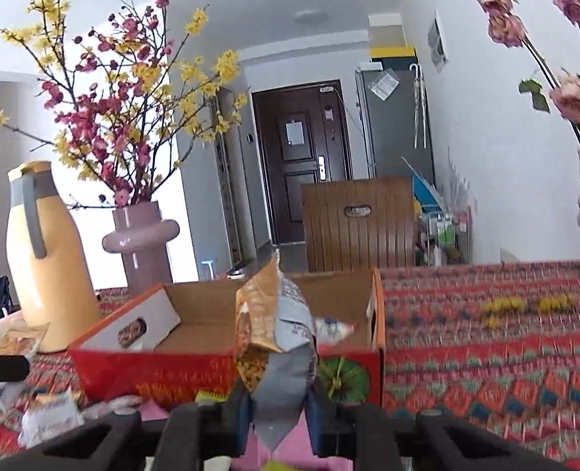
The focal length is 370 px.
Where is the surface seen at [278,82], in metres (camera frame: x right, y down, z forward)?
(-0.129, -2.027, 4.618)

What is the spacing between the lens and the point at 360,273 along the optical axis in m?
0.496

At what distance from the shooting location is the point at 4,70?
2.481m

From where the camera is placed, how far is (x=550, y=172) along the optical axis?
3.106ft

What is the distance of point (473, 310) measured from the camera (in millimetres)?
483

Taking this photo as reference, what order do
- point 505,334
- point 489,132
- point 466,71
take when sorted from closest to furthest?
point 505,334 → point 489,132 → point 466,71

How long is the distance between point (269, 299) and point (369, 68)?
3299 mm

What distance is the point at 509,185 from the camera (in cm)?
132.0

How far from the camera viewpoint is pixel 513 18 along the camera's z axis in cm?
46.0

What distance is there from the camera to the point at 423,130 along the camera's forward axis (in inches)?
116.70

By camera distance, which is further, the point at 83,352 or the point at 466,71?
the point at 466,71

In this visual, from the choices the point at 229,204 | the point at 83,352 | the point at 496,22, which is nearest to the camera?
the point at 83,352

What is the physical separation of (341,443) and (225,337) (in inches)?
17.35

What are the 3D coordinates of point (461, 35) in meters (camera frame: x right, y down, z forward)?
(0.867, -1.061, 1.575)

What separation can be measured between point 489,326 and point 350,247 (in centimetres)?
87.2

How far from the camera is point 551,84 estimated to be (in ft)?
1.615

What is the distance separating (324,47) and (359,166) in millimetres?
1649

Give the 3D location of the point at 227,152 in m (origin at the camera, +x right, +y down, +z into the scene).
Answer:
(-0.678, -0.935, 4.050)

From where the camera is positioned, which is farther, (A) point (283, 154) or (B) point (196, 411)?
(A) point (283, 154)

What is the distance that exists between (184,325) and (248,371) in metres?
0.497

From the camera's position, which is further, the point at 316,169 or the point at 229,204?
the point at 316,169

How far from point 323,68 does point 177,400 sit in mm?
4820

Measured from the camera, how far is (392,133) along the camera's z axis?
303.9cm
